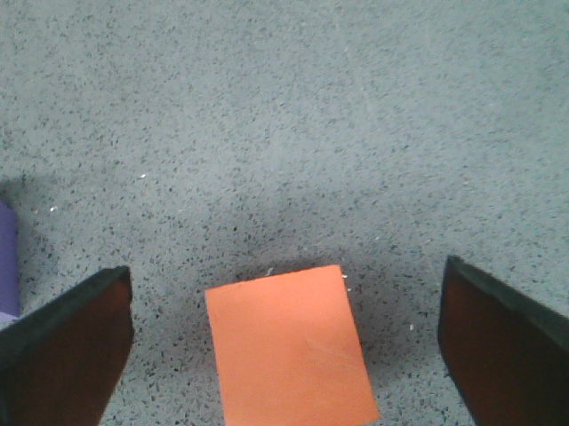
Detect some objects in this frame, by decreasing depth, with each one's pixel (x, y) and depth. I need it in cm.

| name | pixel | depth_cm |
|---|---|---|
| purple block | [9, 280] | 22.1 |
| orange block | [288, 351] | 17.4 |

